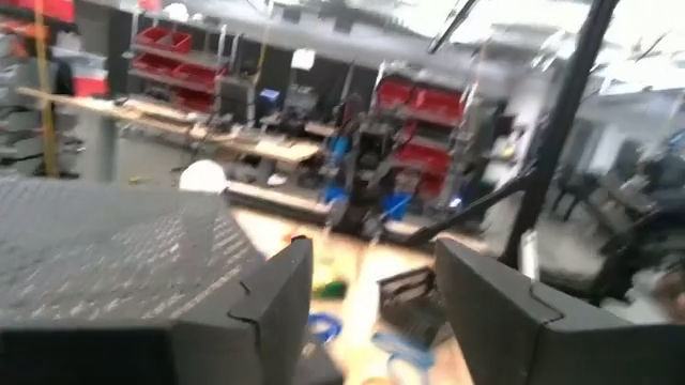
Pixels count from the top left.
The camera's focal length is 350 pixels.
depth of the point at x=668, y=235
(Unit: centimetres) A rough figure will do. 71
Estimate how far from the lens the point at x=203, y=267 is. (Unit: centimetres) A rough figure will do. 26
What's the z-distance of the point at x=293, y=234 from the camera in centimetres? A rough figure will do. 72
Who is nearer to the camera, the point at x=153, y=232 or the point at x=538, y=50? point at x=153, y=232
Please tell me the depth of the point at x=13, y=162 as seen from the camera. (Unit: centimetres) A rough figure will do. 234
